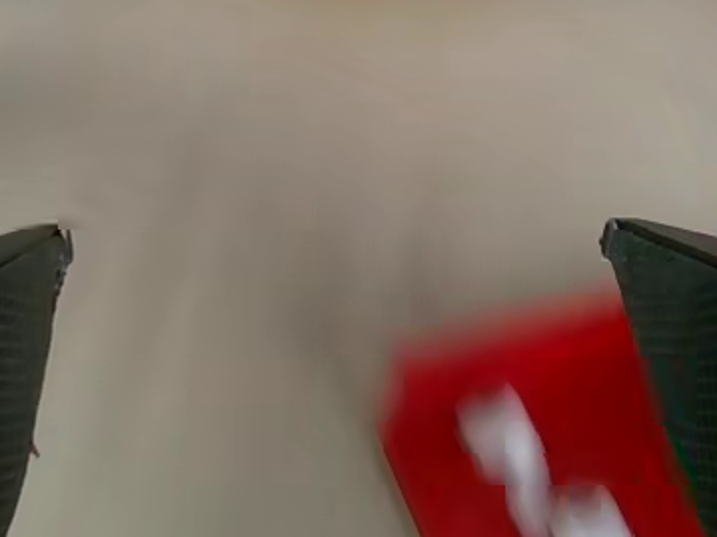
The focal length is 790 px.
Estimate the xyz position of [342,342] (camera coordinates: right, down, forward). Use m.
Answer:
(-0.005, 0.022, 0.241)

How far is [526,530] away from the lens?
0.204 metres

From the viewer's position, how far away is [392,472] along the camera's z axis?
215 mm

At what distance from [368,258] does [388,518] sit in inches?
3.51

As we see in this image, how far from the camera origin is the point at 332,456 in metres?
0.216

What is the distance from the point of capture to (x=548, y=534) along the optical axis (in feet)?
0.668

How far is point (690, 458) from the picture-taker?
0.287 feet

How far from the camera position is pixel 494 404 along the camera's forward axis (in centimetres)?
22.4

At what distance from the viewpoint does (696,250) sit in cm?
8.6

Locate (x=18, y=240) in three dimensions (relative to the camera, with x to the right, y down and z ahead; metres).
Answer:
(-0.040, -0.003, 0.090)

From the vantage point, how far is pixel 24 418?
0.085 metres

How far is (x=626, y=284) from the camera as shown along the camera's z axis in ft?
0.341

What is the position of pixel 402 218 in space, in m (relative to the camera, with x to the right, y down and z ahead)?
(0.015, -0.018, 0.280)
